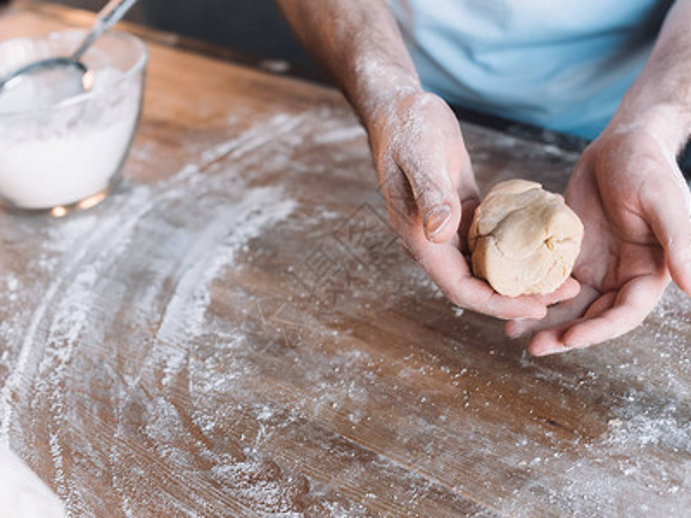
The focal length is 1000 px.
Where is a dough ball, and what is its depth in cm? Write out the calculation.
Location: (524, 239)
Endpoints: (515, 180), (531, 292)
Span in the image = √((531 - 515)² + (292 - 180)²) = 113 px
Real span ≈ 7.5 cm
Depth = focal length · real span / span in the image = 1000 · 7.5 / 113 = 66.4 cm
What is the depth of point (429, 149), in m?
0.662
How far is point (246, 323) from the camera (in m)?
0.707
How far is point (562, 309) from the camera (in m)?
0.684
